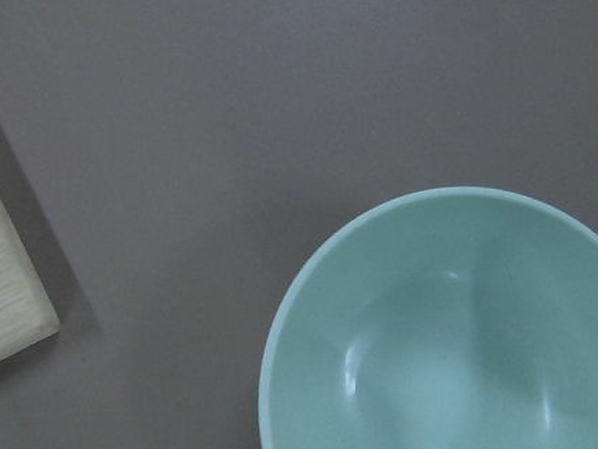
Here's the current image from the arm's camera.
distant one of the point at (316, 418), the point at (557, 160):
point at (557, 160)
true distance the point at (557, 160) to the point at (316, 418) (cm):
15
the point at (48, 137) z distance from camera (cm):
26
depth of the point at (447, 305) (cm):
25
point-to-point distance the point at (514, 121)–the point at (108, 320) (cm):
19
